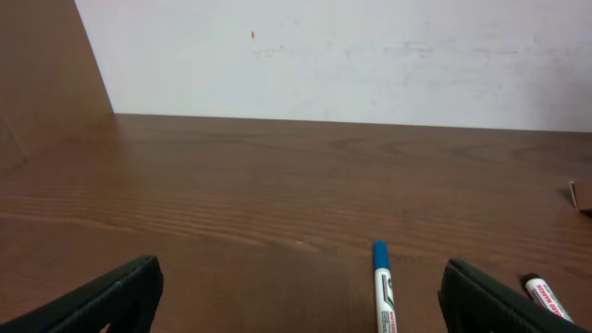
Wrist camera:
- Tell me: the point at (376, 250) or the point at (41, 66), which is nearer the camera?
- The point at (376, 250)
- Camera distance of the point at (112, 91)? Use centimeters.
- 69.6 cm
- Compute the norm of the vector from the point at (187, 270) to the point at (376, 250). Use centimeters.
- 19.4 cm
